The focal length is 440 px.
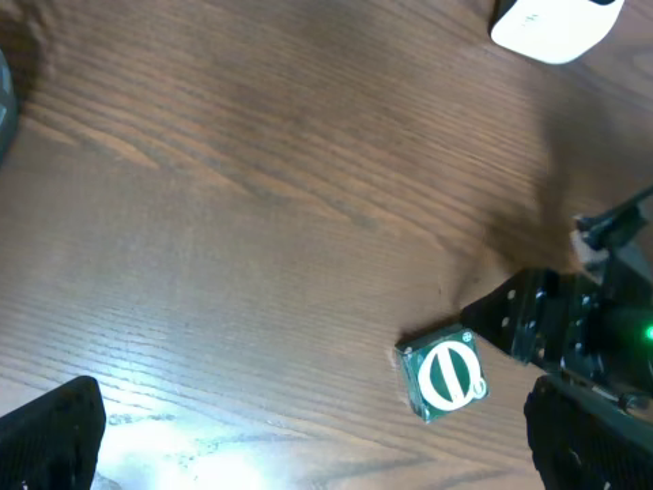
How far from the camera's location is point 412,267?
0.39 m

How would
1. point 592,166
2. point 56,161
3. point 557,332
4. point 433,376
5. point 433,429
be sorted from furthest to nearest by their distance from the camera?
point 592,166, point 433,429, point 433,376, point 56,161, point 557,332

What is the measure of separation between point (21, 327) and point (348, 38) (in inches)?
13.61

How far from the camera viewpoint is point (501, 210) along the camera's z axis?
414 millimetres

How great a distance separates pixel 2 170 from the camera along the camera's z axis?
310mm

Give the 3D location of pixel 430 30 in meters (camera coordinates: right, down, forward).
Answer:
(0.094, -0.194, 0.402)

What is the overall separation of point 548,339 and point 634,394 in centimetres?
5.7

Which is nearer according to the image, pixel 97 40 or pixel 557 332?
pixel 557 332

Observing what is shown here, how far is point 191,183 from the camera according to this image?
34.4 cm

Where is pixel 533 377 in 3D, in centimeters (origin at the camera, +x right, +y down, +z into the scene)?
(19.3, 12.4, 41.7)

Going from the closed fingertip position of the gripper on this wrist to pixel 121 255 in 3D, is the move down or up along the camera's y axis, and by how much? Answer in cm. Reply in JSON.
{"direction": "up", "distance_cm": 2.6}

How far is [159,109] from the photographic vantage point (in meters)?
0.34

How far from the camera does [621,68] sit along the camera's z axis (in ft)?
1.49

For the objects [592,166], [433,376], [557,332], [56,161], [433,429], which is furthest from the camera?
[592,166]

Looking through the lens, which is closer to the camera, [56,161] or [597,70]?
[56,161]

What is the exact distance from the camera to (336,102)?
0.38m

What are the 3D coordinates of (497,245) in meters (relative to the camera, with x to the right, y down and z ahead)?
(0.157, 0.001, 0.412)

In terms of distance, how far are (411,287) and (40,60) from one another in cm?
34.3

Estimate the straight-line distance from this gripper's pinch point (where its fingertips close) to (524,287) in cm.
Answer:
26.1

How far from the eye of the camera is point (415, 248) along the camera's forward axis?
391mm

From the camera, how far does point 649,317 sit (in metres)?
0.27

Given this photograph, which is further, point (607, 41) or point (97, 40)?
point (607, 41)

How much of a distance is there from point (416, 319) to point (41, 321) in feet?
0.97

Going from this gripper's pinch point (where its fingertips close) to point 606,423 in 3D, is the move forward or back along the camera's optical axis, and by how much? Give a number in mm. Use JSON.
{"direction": "back", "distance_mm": 22}

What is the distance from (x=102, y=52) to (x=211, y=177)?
0.409ft

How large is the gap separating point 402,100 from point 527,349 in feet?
0.75

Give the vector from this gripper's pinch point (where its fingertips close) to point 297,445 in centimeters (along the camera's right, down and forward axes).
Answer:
(-2.0, 13.0, 26.4)
